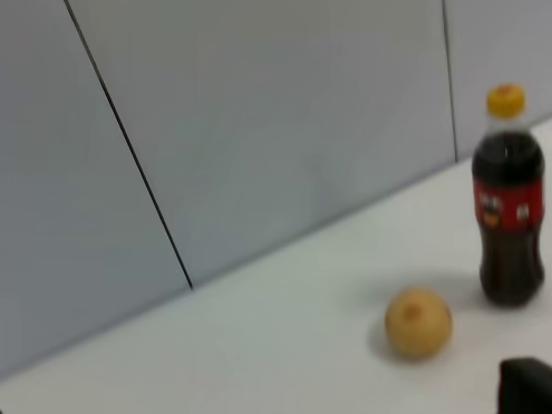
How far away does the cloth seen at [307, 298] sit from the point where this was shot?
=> Not in view.
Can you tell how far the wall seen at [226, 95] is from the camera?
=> 25.5 inches.
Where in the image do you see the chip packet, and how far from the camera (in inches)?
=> Not found.
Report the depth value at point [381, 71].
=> 28.3 inches.
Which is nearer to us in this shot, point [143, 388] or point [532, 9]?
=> Point [143, 388].
